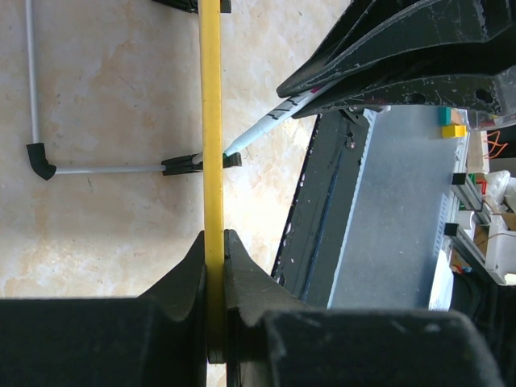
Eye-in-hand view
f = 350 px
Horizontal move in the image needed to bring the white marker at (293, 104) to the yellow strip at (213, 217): left.
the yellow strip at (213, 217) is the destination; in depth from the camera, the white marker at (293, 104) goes closer
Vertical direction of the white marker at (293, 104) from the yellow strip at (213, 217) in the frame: up
